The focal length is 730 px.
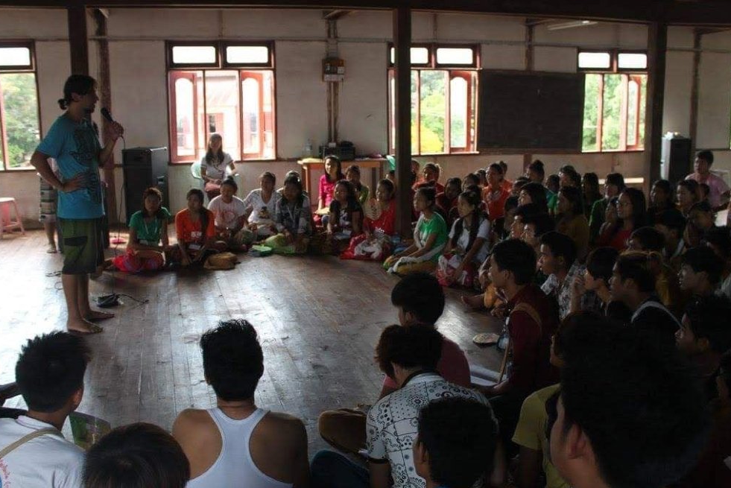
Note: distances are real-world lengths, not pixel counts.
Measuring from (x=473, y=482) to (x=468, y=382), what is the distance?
1170 mm

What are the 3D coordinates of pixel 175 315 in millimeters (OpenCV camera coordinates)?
(-1405, 529, 5425)

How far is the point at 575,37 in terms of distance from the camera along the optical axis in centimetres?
1164

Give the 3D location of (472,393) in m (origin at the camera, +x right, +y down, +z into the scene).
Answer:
(0.32, 0.45, 2.18)

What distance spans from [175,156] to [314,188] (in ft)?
6.54

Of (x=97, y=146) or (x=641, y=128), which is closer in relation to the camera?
(x=97, y=146)

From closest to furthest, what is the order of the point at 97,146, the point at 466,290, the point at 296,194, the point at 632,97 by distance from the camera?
1. the point at 97,146
2. the point at 466,290
3. the point at 296,194
4. the point at 632,97

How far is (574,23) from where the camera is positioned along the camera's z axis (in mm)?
10933

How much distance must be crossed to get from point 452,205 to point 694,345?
4.73 m

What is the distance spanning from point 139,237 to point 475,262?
3167 mm

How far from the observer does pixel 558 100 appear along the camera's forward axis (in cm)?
1157

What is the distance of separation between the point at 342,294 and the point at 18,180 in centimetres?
575

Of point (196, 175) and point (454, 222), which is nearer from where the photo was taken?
point (454, 222)

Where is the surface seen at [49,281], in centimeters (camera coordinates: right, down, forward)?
(-278, 33, 646)

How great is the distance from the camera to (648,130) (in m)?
8.35

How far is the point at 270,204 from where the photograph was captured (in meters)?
8.12

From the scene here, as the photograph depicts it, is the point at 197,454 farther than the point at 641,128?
No

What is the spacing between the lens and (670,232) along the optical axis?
497cm

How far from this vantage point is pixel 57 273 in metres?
6.81

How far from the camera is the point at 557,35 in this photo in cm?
1155

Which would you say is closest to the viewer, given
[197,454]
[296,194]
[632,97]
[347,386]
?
[197,454]

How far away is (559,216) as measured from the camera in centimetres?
581

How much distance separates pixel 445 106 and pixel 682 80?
168 inches
